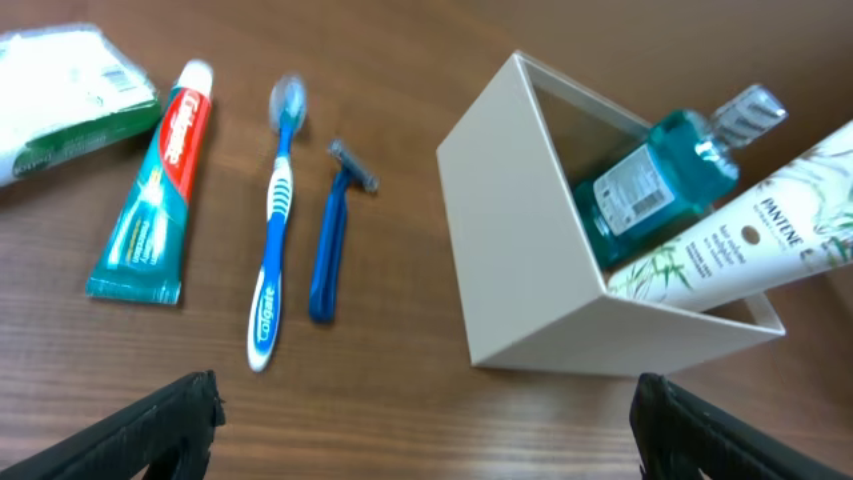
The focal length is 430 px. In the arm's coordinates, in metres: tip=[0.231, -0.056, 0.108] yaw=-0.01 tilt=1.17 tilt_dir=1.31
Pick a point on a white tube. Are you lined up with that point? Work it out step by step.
White tube: pixel (775, 239)
Going straight down, the gripper lands at: (277, 473)
Offset right in the picture: about 0.229 m
Offset up in the picture: about 0.123 m
Picture right, in the arm's axes = (cos(yaw), sin(yaw)) = (cos(-0.01), sin(-0.01)) = (1.000, -0.010)
Picture up, in the arm's axes = (-sin(yaw), cos(yaw)) = (0.010, 1.000)
Move = offset right * picture right + offset up * picture up = 0.229 * (1.000, -0.010) + 0.123 * (0.010, 1.000) = (0.230, 0.121) m
Target = tip + move = (0.231, -0.056) + (0.230, 0.121) = (0.461, 0.065) m
Length of the move = sqrt(0.230^2 + 0.121^2) = 0.260 m
Lined up (within 0.02 m)? 0.260 >= 0.02, so no
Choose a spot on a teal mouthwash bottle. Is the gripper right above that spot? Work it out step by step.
Teal mouthwash bottle: pixel (656, 191)
Going straight down, the gripper lands at: (277, 473)
Offset right in the picture: about 0.227 m
Offset up in the picture: about 0.202 m
Picture right, in the arm's axes = (cos(yaw), sin(yaw)) = (cos(-0.01), sin(-0.01)) = (1.000, -0.010)
Picture up, in the arm's axes = (-sin(yaw), cos(yaw)) = (0.010, 1.000)
Move = offset right * picture right + offset up * picture up = 0.227 * (1.000, -0.010) + 0.202 * (0.010, 1.000) = (0.229, 0.200) m
Target = tip + move = (0.231, -0.056) + (0.229, 0.200) = (0.460, 0.144) m
Length of the move = sqrt(0.229^2 + 0.200^2) = 0.304 m
Lined up (within 0.02 m)? 0.304 >= 0.02, so no
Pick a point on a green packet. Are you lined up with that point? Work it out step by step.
Green packet: pixel (77, 95)
Going straight down, the gripper lands at: (277, 473)
Offset right in the picture: about -0.126 m
Offset up in the picture: about 0.138 m
Picture right, in the arm's axes = (cos(yaw), sin(yaw)) = (cos(-0.01), sin(-0.01)) = (1.000, -0.010)
Picture up, in the arm's axes = (-sin(yaw), cos(yaw)) = (0.010, 1.000)
Move = offset right * picture right + offset up * picture up = -0.126 * (1.000, -0.010) + 0.138 * (0.010, 1.000) = (-0.125, 0.139) m
Target = tip + move = (0.231, -0.056) + (-0.125, 0.139) = (0.106, 0.083) m
Length of the move = sqrt((-0.125)^2 + 0.139^2) = 0.187 m
Lined up (within 0.02 m)? 0.187 >= 0.02, so no
